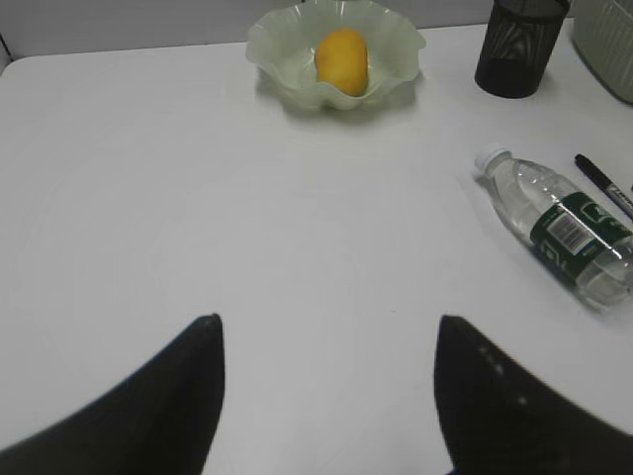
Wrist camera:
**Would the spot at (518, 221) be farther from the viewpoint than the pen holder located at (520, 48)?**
no

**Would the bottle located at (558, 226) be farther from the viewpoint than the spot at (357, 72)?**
no

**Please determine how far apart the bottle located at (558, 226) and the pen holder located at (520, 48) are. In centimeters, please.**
My estimate is 25.2 centimeters.

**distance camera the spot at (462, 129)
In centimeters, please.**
I'd estimate 55.2 centimeters.

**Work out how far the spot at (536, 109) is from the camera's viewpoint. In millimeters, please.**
578 millimeters, roughly.

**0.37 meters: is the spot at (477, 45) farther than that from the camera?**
yes

